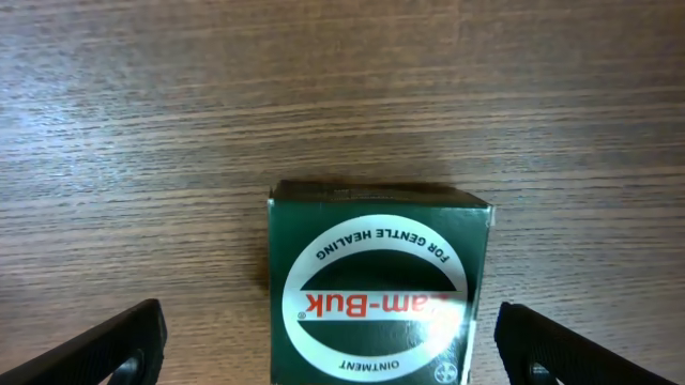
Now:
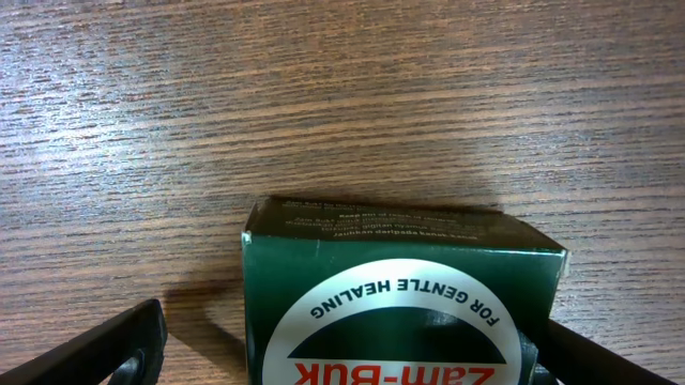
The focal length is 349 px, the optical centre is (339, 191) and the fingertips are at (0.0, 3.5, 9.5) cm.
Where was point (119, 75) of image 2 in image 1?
[159, 80]
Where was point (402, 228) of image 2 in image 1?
[378, 195]
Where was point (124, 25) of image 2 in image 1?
[164, 44]
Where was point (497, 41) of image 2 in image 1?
[435, 63]
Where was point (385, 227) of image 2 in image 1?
[366, 195]
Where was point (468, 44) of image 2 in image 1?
[415, 65]
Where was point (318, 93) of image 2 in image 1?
[306, 97]
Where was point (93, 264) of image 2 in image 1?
[126, 226]
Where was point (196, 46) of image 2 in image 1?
[218, 61]
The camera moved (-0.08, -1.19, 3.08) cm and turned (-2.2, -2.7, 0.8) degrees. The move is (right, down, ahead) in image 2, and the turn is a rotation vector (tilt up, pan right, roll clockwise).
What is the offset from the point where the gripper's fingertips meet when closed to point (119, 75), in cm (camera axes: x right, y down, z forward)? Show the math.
In image 1: (159, 80)
Lens distortion: small
Without the rotation = (159, 80) rotated by (2.2, 2.7, -0.8) degrees = (176, 70)
Shift in x = 176 − 119 = 57 px
Pixels from centre = 176 − 339 = -163 px
Depth = (focal length × move right − pixels from centre × move ahead) / shift = (349 × (-0.08) − (-163) × 3.08) / 57 = (-27.92 − (-502.04)) / 57 = 474.12 / 57 = 8.3 cm
Right of the camera = (x − centre x) × depth / focal length = (119 − 339) × 8.3 / 349 = -5.2 cm
Down from the camera = (y − centre y) × depth / focal length = (75 − 191) × 8.3 / 349 = -2.8 cm
Offset = (right, down, depth) − fingertips = (-5.2, -2.8, 8.3) − (0.0, 3.5, 9.5) = (-5.2, -6.3, -1.2) cm
If I closed now, would that point be between the fingertips? no
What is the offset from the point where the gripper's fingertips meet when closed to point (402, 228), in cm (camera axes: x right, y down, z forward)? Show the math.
In image 1: (378, 195)
Lens distortion: small
Without the rotation = (378, 195) rotated by (2.2, 2.7, -0.8) degrees = (395, 181)
Shift in y = 181 − 228 = -47 px
Pixels from centre = 181 − 191 = -10 px
Depth = (focal length × move down − pixels from centre × move ahead) / shift = (349 × (-1.19) − (-10) × 3.08) / (-47) = (-415.31 − (-30.8)) / (-47) = -384.51 / (-47) = 8.2 cm
Right of the camera = (x − centre x) × depth / focal length = (402 − 339) × 8.2 / 349 = 1.5 cm
Down from the camera = (y − centre y) × depth / focal length = (228 − 191) × 8.2 / 349 = 0.9 cm
Offset = (right, down, depth) − fingertips = (1.5, 0.9, 8.2) − (0.0, 3.5, 9.5) = (1.5, -2.6, -1.3) cm
If I closed now, would that point be between the fingertips? no
